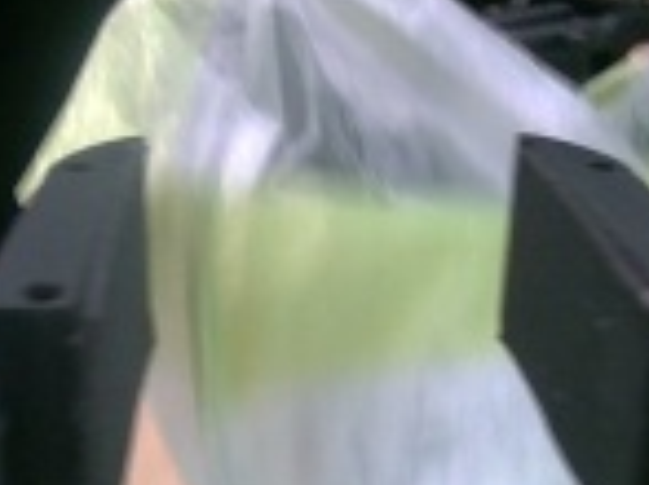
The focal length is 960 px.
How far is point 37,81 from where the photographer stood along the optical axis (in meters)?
1.686

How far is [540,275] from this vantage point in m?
0.100

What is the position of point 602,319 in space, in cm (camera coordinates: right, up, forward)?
(2.4, -0.6, 8.6)

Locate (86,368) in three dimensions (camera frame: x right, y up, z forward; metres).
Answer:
(-0.019, -0.010, 0.076)

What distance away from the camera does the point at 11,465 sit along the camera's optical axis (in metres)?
0.077

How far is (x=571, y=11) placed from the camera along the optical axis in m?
0.379

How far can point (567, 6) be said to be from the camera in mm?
386

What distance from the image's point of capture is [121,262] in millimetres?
88

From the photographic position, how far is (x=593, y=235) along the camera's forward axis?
0.087 meters

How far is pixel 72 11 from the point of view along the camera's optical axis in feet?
5.315

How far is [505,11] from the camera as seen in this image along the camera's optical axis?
389mm
